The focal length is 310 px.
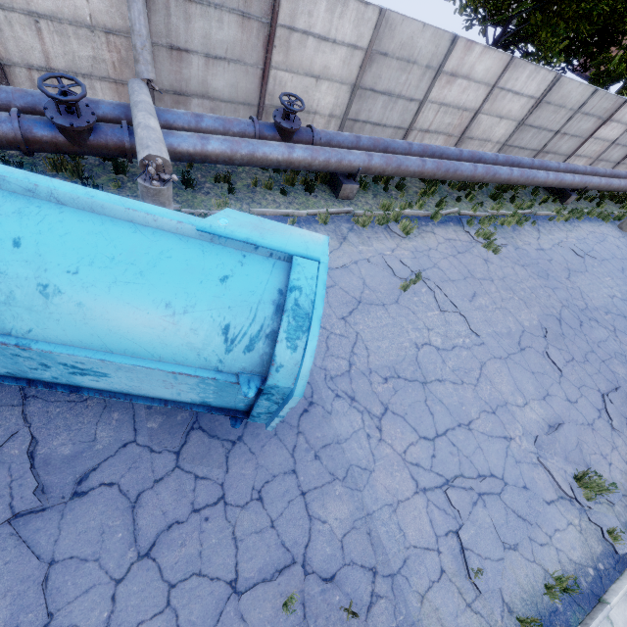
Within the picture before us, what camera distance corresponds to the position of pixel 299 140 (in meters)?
8.28

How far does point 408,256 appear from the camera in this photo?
860 cm

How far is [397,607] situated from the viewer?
4.02 m

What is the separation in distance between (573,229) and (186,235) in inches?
641

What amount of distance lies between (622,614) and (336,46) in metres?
13.2

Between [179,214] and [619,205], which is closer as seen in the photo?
[179,214]

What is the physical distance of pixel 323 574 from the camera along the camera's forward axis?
13.1ft

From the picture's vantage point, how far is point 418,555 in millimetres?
4438

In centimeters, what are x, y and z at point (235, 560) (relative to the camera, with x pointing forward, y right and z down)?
(382, -95, 301)

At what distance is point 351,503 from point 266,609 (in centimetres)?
159

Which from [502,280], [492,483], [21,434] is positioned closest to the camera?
[21,434]

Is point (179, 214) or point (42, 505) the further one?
point (42, 505)

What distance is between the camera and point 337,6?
7922mm

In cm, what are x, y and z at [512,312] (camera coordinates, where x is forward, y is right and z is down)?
(854, 543, -4)

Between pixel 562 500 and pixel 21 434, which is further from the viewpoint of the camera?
pixel 562 500

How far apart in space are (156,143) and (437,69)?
980 centimetres

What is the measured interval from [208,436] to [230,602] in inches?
74.2

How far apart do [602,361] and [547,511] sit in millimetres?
5275

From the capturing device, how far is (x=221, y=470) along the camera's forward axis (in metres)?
4.33

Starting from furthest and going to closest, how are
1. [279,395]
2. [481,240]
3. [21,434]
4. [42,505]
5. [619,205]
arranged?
[619,205] > [481,240] > [21,434] > [42,505] > [279,395]

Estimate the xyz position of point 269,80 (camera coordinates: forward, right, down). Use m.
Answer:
(8.74, -1.22, -6.49)

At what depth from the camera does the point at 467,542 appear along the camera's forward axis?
469 cm

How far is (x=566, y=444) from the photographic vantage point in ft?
20.6
